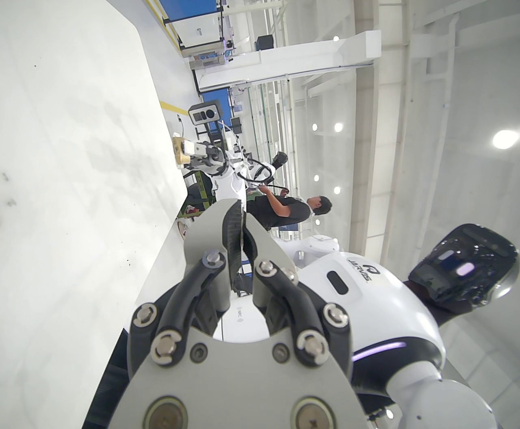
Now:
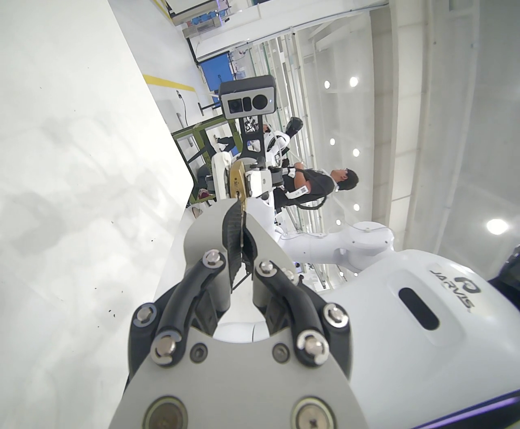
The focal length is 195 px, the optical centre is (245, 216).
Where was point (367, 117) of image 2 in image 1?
[348, 158]
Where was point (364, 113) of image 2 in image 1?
[345, 155]
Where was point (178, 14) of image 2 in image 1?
[187, 48]
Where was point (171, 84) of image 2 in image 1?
[173, 108]
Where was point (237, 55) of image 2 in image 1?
[236, 91]
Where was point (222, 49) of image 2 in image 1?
[223, 84]
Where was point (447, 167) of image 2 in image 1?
[414, 208]
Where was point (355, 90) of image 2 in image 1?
[339, 135]
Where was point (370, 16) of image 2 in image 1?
[356, 73]
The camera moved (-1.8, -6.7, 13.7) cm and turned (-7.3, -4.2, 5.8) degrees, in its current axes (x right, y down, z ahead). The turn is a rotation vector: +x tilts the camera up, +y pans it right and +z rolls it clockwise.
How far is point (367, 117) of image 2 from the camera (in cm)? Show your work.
In image 1: (348, 158)
Lens distortion: small
Corrected for the turn = (348, 158) rotated by (7.3, 4.2, -5.8) degrees = (365, 114)
Disparity in y = 114 - 117 = -3 px, too small to triangulate
Depth ≈ 365.4 cm
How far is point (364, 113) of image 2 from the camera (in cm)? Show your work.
In image 1: (345, 155)
Lens distortion: small
Corrected for the turn = (345, 155) rotated by (7.3, 4.2, -5.8) degrees = (361, 111)
Disparity in x = 361 - 364 = -3 px, too small to triangulate
Depth ≈ 369.8 cm
